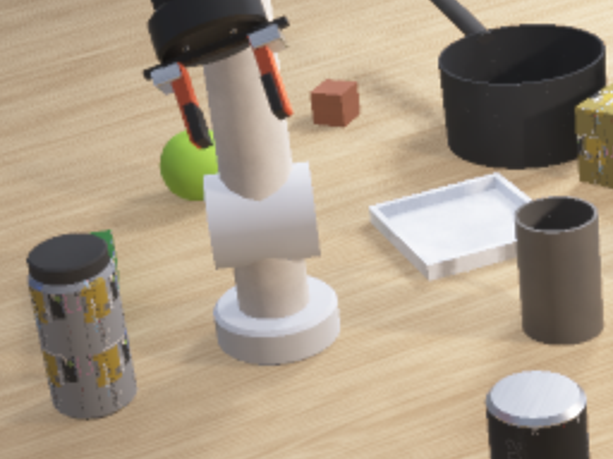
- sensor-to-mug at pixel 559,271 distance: 4.7 ft
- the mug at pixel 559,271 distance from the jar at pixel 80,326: 1.3 ft
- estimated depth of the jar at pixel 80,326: 4.5 ft
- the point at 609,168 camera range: 5.6 ft
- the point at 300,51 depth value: 7.1 ft
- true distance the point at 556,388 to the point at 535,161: 2.0 ft
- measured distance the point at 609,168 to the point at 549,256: 1.0 ft
